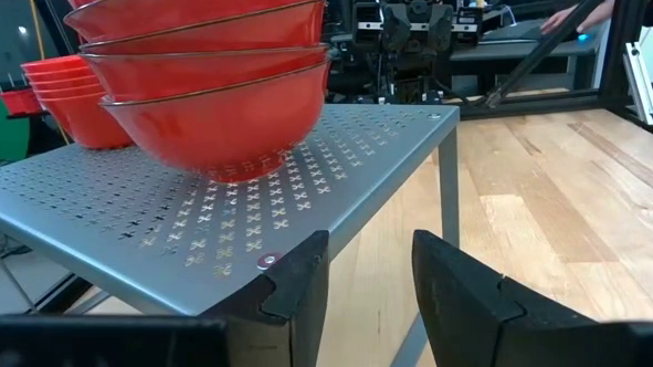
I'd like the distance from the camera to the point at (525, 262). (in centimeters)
34.0cm.

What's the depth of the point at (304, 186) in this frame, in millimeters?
182mm.

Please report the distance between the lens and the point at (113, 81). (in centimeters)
16.6cm.

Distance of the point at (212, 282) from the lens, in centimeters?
12.2cm.

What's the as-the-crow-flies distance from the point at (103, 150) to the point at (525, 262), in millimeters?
397mm.

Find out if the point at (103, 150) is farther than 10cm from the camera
Yes.

